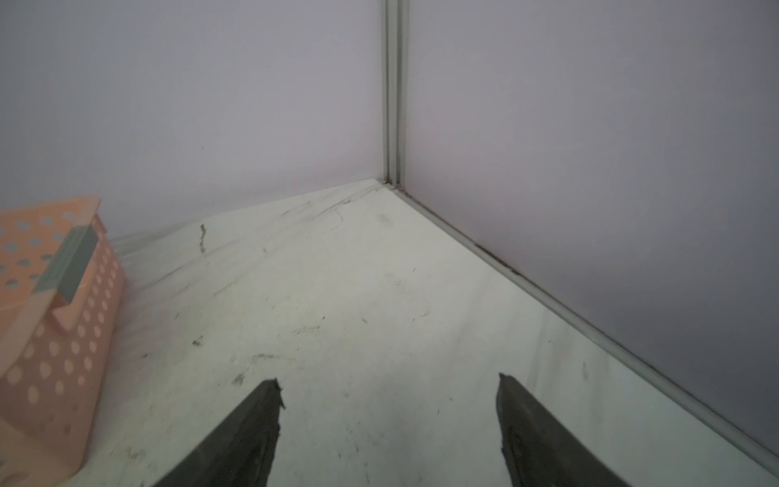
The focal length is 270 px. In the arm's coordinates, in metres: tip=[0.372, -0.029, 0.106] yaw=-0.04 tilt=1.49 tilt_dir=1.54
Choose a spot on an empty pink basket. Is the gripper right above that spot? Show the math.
Empty pink basket: at (63, 295)
Spot straight below the gripper: below the picture
Gap right in the picture: about -0.185 m
Gap up in the picture: about 0.064 m
Picture right, in the arm's axes = (cos(yaw), sin(yaw)) = (cos(-0.04), sin(-0.04)) = (0.999, -0.040)
Picture up, in the arm's axes = (-sin(yaw), cos(yaw)) = (0.040, 0.999)
Move = gap right * picture right + gap up * picture up = -0.185 * (0.999, -0.040) + 0.064 * (0.040, 0.999) = (-0.182, 0.071) m
Target = tip + move = (0.372, -0.029) + (-0.182, 0.071) = (0.190, 0.042) m
Distance to move = sqrt((-0.182)^2 + 0.071^2) = 0.195 m
Lined up (within 0.02 m)? 0.195 >= 0.02, so no
